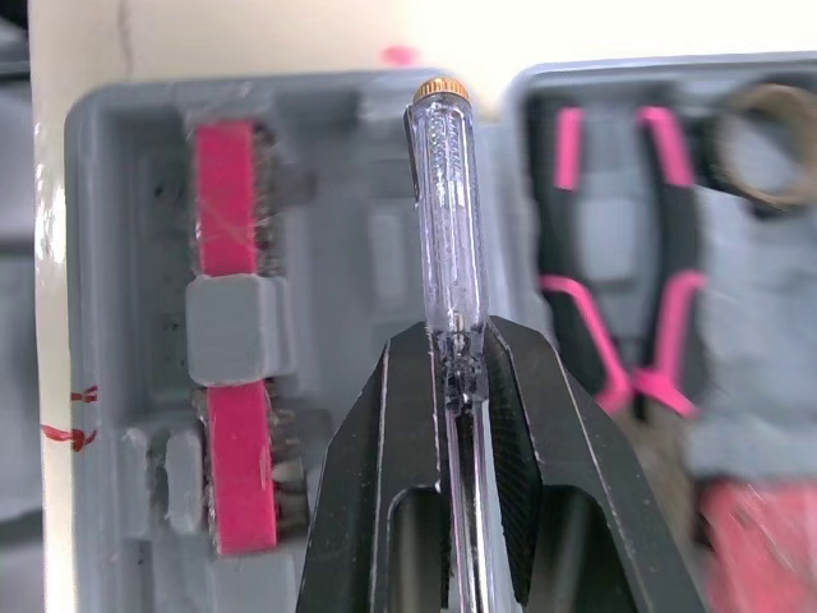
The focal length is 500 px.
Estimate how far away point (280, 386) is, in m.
0.142
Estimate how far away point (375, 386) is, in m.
0.077
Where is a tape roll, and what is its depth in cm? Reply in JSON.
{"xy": [789, 105], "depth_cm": 15.7}
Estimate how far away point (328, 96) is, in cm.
14.3
